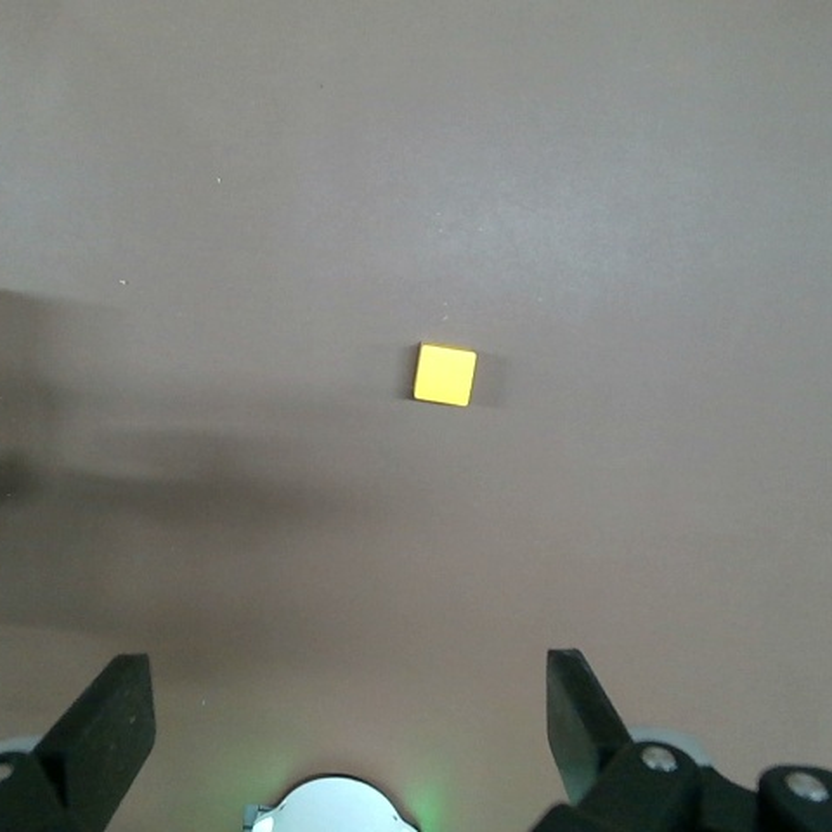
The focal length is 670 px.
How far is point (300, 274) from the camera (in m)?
0.648
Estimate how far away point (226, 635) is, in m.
0.718
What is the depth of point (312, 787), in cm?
72.8
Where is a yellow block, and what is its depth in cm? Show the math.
Location: (446, 368)
Opposite edges: (440, 403), (449, 346)
Size in pixels = sqrt((449 - 440)^2 + (403 - 346)^2) = 58 px
Physical size ≈ 5.2 cm
Distance from the camera = focal length * physical size / size in pixels = 670 * 5.2 / 58 = 60.1 cm
